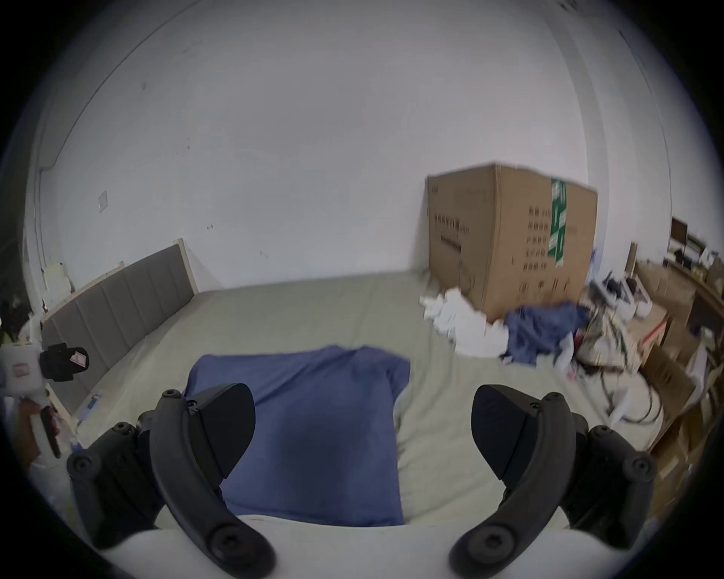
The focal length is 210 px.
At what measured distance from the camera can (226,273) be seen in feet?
3.854

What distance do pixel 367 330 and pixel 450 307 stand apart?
29.1 cm

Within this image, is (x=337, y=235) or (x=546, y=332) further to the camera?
(x=337, y=235)

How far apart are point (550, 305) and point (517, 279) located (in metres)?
0.234

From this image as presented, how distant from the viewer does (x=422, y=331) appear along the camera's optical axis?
2.136 feet

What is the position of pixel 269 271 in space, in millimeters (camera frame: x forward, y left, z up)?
(1178, 537, 112)

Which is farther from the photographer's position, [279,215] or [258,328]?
[279,215]

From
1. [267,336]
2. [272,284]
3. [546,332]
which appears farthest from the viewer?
[272,284]

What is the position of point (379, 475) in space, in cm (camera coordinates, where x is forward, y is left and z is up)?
(27.2, -3.0, -31.3)

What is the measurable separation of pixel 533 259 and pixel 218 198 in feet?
4.898

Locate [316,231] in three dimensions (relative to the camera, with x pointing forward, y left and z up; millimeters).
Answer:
(1096, 242, 312)

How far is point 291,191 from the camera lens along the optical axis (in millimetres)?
1001

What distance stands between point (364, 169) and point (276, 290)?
768mm

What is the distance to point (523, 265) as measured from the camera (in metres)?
0.528

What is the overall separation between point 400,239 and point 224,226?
101.8cm

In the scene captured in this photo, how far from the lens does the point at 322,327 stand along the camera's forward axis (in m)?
0.720

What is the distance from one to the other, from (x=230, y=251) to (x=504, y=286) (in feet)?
4.449

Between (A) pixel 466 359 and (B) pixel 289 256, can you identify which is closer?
(A) pixel 466 359

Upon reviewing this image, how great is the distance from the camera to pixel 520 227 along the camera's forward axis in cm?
48.1

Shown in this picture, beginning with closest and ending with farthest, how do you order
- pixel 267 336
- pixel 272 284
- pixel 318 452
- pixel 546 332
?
1. pixel 318 452
2. pixel 546 332
3. pixel 267 336
4. pixel 272 284

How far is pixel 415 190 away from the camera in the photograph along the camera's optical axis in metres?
1.015

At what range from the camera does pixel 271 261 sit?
115.5cm

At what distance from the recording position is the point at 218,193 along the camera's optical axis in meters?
0.975
